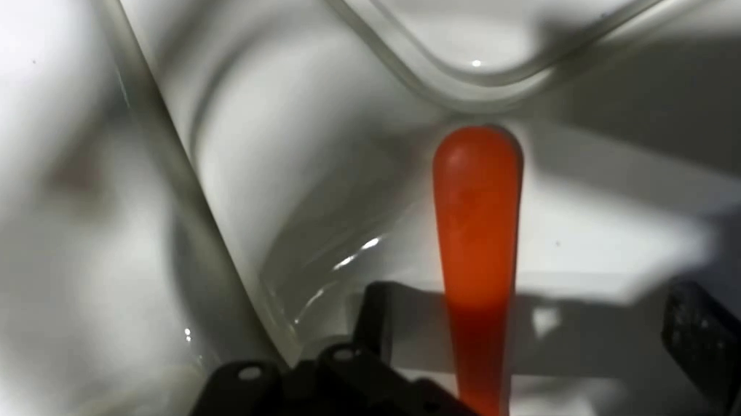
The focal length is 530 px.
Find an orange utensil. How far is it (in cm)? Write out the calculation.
Location: (476, 239)
Opposite edges: (442, 273), (515, 276)
Size in pixels = √((515 - 442)² + (276 - 273)²) = 73 px
Physical size ≈ 2.2 cm
Distance = focal length · physical size / size in pixels = 530 · 2.2 / 73 = 16.0 cm
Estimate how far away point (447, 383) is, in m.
0.170
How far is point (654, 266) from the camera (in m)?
0.162
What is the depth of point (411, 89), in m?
0.155
